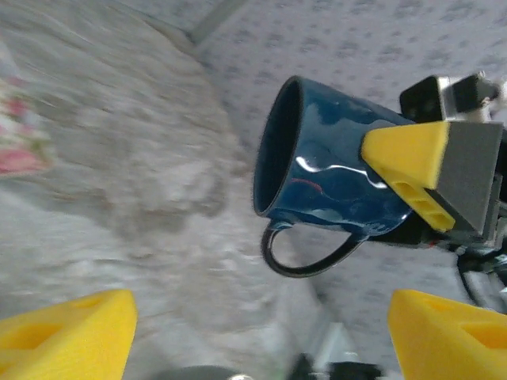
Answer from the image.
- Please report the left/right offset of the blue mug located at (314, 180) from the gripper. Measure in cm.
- About 2.7 centimetres to the right, I think.
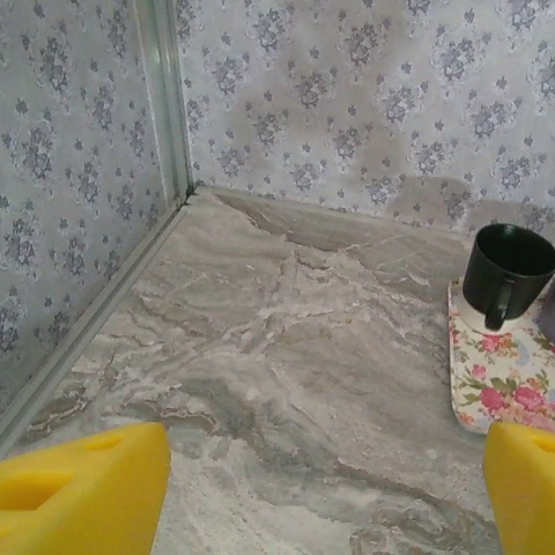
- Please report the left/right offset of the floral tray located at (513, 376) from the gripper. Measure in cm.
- About 20.1 centimetres to the right, I think.
